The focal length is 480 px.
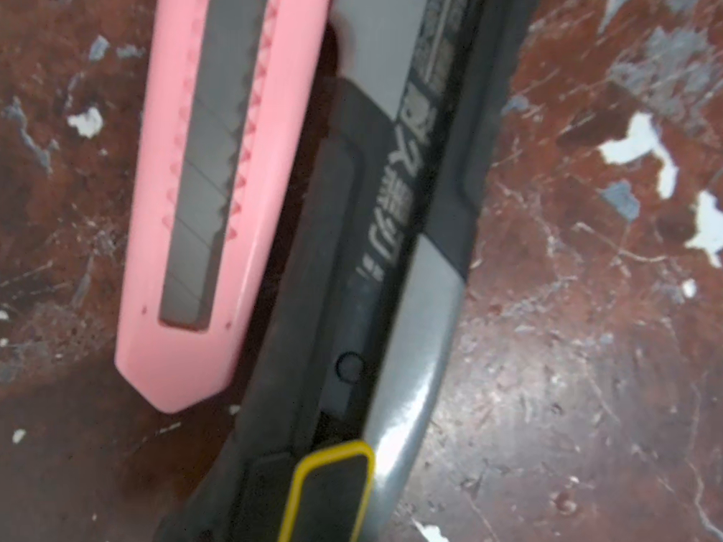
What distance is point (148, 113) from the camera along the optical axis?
0.080m

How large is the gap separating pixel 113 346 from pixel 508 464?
0.296ft

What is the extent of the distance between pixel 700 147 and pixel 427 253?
0.207 ft

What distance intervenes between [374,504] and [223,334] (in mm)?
40

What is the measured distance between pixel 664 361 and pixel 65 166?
13.1 cm

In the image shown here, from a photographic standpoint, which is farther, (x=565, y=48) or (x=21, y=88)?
(x=565, y=48)

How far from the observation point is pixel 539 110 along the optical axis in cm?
10.8

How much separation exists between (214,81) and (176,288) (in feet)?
0.113

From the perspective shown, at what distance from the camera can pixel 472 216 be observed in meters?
0.091

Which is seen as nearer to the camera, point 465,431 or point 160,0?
point 160,0

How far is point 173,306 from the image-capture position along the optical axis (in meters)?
0.084

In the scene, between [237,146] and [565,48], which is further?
[565,48]

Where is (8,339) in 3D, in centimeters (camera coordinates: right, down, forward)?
(-7.4, 1.3, 8.6)

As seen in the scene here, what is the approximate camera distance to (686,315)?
0.397 ft

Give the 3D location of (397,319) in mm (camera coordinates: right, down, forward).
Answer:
(5, 8, 88)

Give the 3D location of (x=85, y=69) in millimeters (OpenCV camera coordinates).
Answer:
(-53, -36, 86)

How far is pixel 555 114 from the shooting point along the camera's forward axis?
0.109m

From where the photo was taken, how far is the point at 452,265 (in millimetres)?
90

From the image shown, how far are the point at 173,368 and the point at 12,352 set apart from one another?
37mm

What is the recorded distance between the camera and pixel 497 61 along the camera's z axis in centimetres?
9.2

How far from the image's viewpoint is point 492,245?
109 mm
